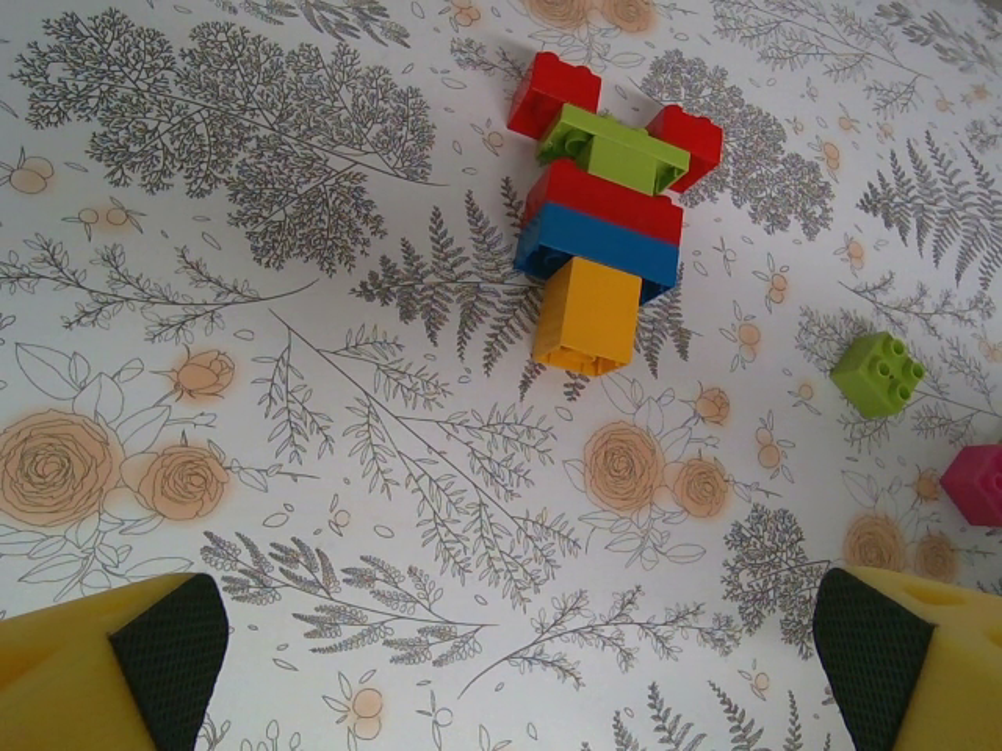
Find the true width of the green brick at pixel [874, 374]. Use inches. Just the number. 1.5
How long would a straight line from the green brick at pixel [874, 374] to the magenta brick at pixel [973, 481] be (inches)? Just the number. 3.2
